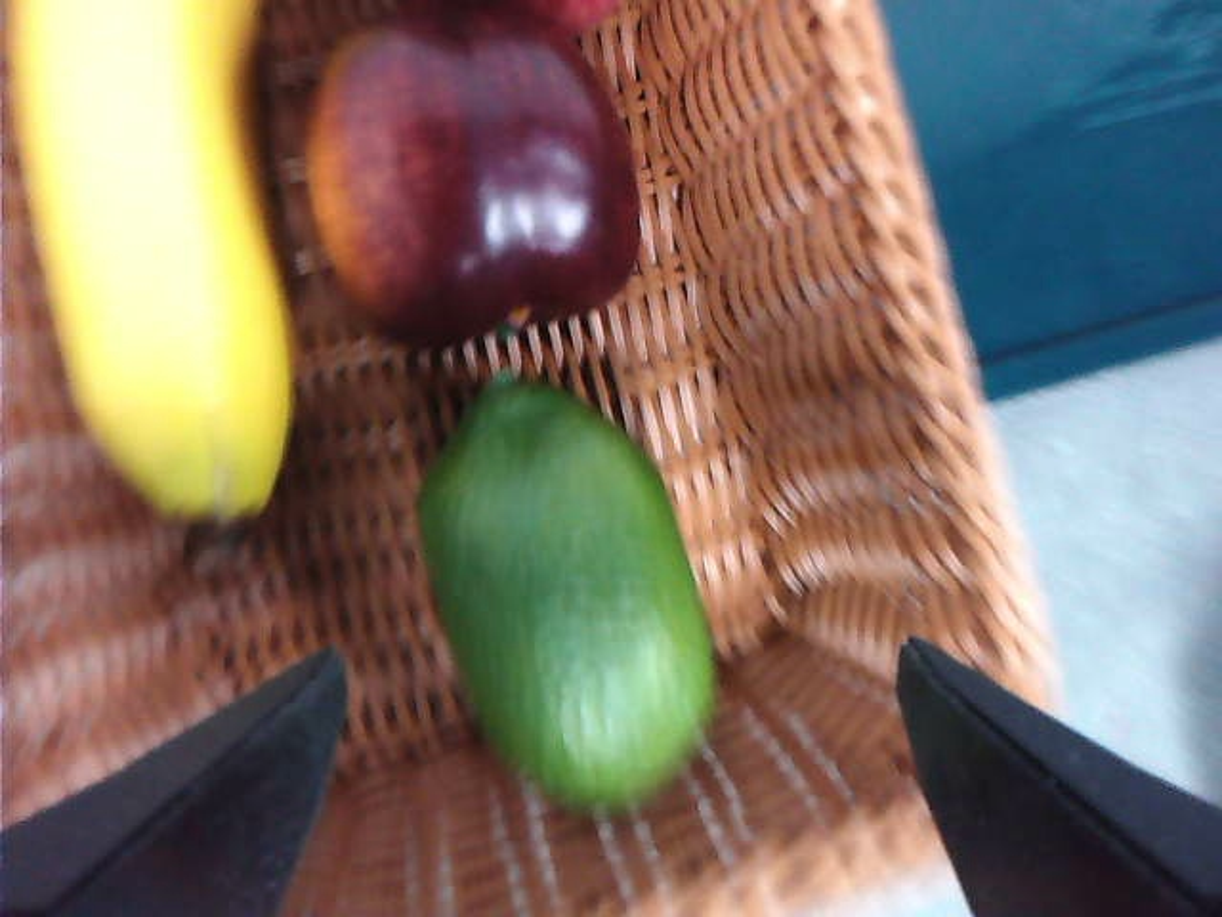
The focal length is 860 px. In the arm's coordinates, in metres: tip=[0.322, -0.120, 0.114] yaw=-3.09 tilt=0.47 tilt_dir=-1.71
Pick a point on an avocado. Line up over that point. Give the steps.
Avocado: at (568, 591)
Spot straight below the gripper: (613, 643)
Offset right in the picture ≈ -0.009 m
Offset up in the picture ≈ 0.009 m
Picture right, in the arm's axes = (cos(yaw), sin(yaw)) = (cos(-3.09), sin(-3.09)) = (-0.999, -0.052)
Picture up, in the arm's axes = (-sin(yaw), cos(yaw)) = (0.052, -0.999)
Move = offset right × picture right + offset up × picture up = -0.009 × (-0.999, -0.052) + 0.009 × (0.052, -0.999) = (0.009, -0.009) m
New position = tip + move = (0.322, -0.120) + (0.009, -0.009) = (0.331, -0.129) m
Distance to move = √(0.009² + (-0.009)²) = 0.013 m
Lined up to begin with (within 0.02 m)? 0.013 < 0.02, so yes
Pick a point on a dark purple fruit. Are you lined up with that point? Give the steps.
Dark purple fruit: at (478, 182)
Spot straight below the gripper: (613, 643)
Offset right in the picture ≈ -0.025 m
Offset up in the picture ≈ 0.082 m
Picture right, in the arm's axes = (cos(yaw), sin(yaw)) = (cos(-3.09), sin(-3.09)) = (-0.999, -0.052)
Picture up, in the arm's axes = (-sin(yaw), cos(yaw)) = (0.052, -0.999)
Move = offset right × picture right + offset up × picture up = -0.025 × (-0.999, -0.052) + 0.082 × (0.052, -0.999) = (0.029, -0.081) m
New position = tip + move = (0.322, -0.120) + (0.029, -0.081) = (0.351, -0.201) m
Distance to move = √(0.029² + (-0.081)²) = 0.086 m
Lined up (within 0.02 m)? 0.086 ≥ 0.02, so no
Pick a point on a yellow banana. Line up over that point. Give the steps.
Yellow banana: at (144, 249)
Spot straight below the gripper: (613, 643)
Offset right in the picture ≈ -0.086 m
Offset up in the picture ≈ 0.073 m
Picture right, in the arm's axes = (cos(yaw), sin(yaw)) = (cos(-3.09), sin(-3.09)) = (-0.999, -0.052)
Picture up, in the arm's axes = (-sin(yaw), cos(yaw)) = (0.052, -0.999)
Move = offset right × picture right + offset up × picture up = -0.086 × (-0.999, -0.052) + 0.073 × (0.052, -0.999) = (0.090, -0.068) m
New position = tip + move = (0.322, -0.120) + (0.090, -0.068) = (0.412, -0.188) m
Distance to move = √(0.090² + (-0.068)²) = 0.113 m
Lined up to begin with (within 0.02 m)? 0.113 ≥ 0.02, so no
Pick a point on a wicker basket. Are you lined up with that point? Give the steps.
Wicker basket: at (802, 344)
Spot straight below the gripper: (613, 643)
Offset right in the picture ≈ 0.044 m
Offset up in the picture ≈ 0.062 m
Picture right, in the arm's axes = (cos(yaw), sin(yaw)) = (cos(-3.09), sin(-3.09)) = (-0.999, -0.052)
Picture up, in the arm's axes = (-sin(yaw), cos(yaw)) = (0.052, -0.999)
Move = offset right × picture right + offset up × picture up = 0.044 × (-0.999, -0.052) + 0.062 × (0.052, -0.999) = (-0.041, -0.064) m
New position = tip + move = (0.322, -0.120) + (-0.041, -0.064) = (0.281, -0.184) m
Distance to move = √((-0.041)² + (-0.064)²) = 0.076 m
Lined up (within 0.02 m)? 0.076 ≥ 0.02, so no
